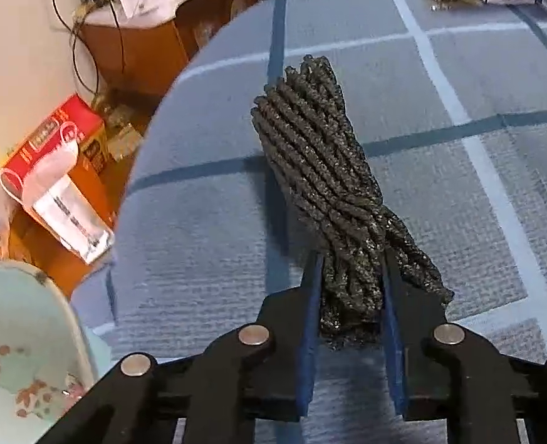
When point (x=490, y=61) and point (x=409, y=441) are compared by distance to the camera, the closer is point (x=409, y=441).
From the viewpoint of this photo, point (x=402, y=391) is 0.067 metres away.
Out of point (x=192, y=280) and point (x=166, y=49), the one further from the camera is point (x=166, y=49).
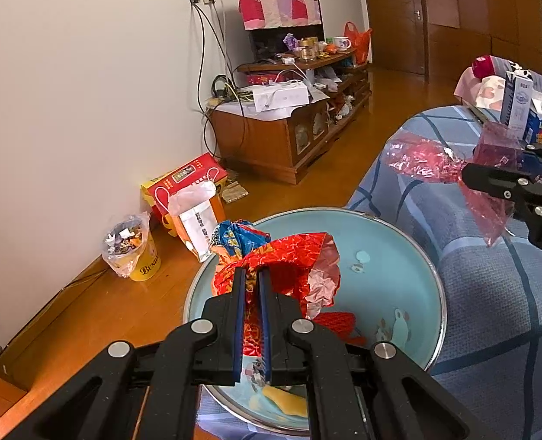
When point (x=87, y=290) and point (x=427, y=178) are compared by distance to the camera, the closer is point (x=427, y=178).
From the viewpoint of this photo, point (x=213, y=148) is 1.431 metres away.
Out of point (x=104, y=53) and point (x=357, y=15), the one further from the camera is point (x=357, y=15).
